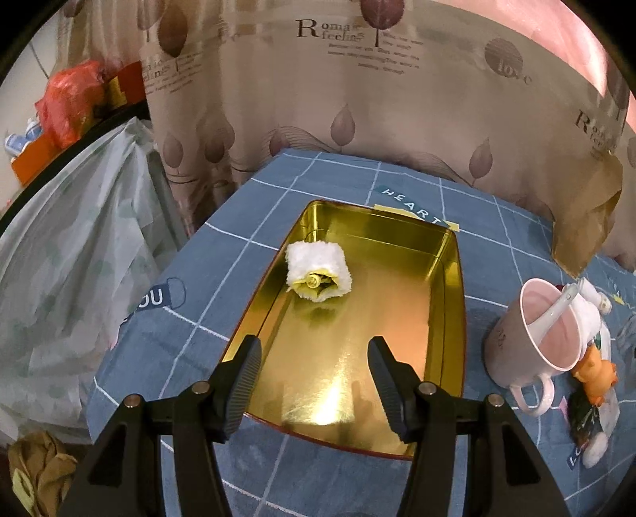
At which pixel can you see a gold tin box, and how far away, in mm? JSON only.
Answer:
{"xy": [453, 278], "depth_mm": 213}

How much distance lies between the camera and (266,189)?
37.0 centimetres

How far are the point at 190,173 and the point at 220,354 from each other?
0.488m

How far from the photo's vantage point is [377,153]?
0.433 meters

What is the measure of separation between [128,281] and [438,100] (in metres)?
0.798

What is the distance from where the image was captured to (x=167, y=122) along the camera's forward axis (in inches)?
14.61

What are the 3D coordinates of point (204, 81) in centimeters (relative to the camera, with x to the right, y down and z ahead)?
(-24.9, -44.1, 38.8)

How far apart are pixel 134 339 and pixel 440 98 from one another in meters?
0.569

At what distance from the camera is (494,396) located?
61 millimetres

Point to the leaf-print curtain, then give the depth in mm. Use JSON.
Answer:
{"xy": [357, 99], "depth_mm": 360}

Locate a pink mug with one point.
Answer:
(532, 337)

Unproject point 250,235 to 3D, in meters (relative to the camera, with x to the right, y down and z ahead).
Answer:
(-0.081, -0.050, 0.306)

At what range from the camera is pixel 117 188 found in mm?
433

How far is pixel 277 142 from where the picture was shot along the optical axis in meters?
0.496

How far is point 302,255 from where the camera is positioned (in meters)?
0.227

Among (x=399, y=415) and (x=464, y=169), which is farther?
(x=464, y=169)

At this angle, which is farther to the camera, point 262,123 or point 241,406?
point 262,123

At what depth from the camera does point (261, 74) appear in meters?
0.350

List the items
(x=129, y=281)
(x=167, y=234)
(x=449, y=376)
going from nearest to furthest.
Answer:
(x=449, y=376)
(x=129, y=281)
(x=167, y=234)

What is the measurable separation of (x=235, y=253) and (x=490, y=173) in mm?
493
